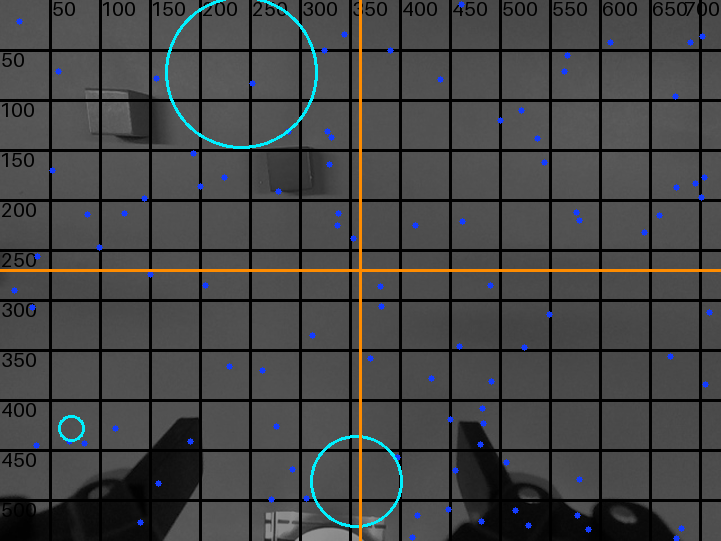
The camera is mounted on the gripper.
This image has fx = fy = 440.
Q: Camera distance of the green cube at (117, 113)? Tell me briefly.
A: 48.6 centimetres from the camera.
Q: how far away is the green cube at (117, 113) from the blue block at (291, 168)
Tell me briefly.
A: Somewhere around 20.1 centimetres.
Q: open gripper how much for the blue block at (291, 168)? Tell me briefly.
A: Around 5.6 centimetres, I'd say.
